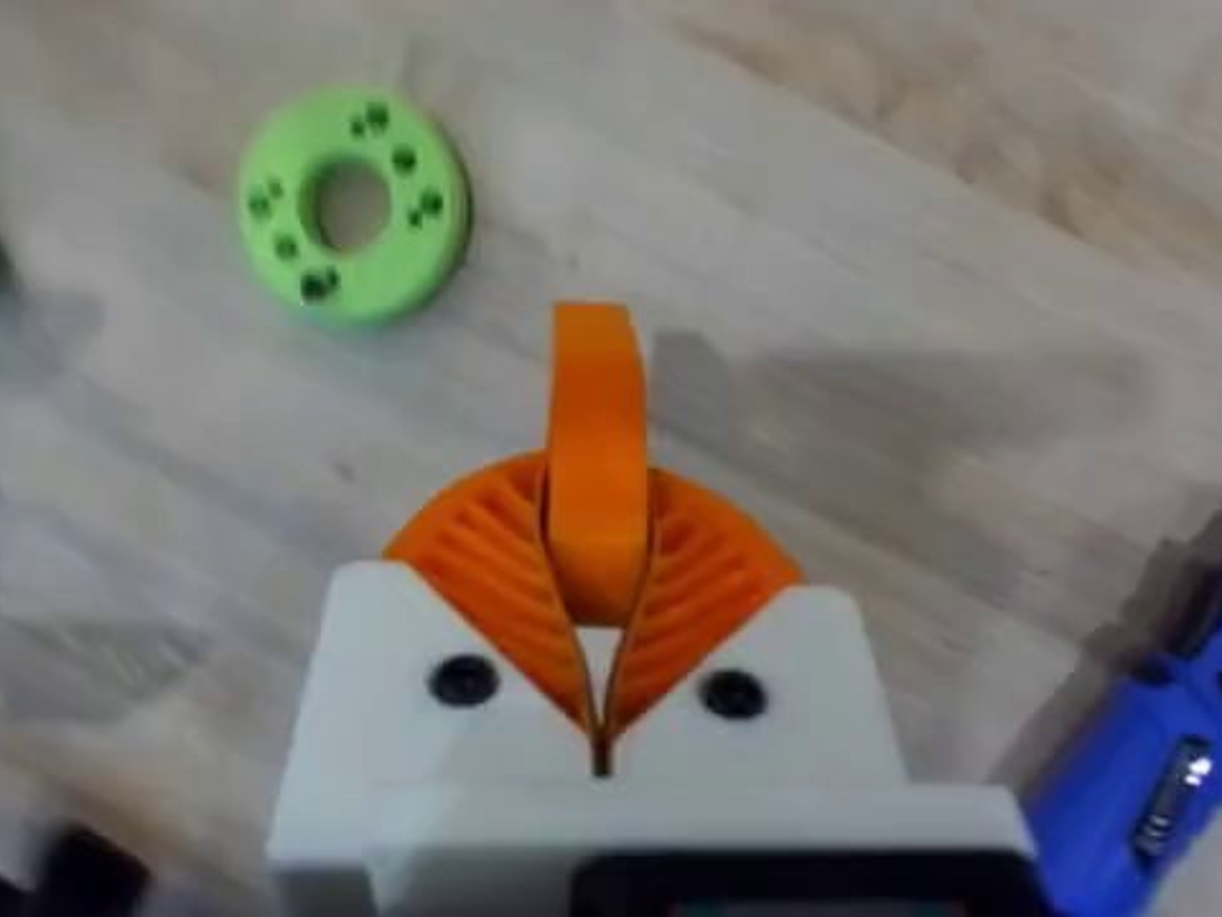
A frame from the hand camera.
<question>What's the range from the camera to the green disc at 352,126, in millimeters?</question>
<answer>approx. 359 millimeters</answer>
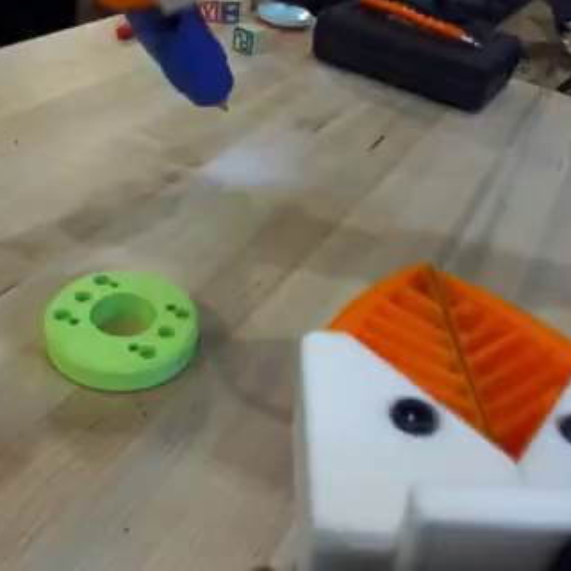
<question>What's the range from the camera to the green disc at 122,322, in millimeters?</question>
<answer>approx. 397 millimeters</answer>
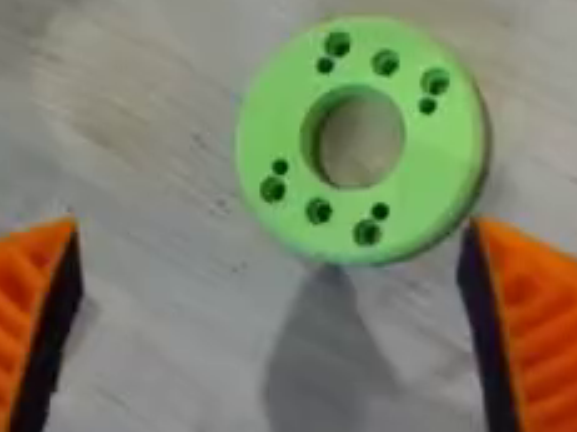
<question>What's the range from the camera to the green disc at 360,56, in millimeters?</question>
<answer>approx. 324 millimeters</answer>
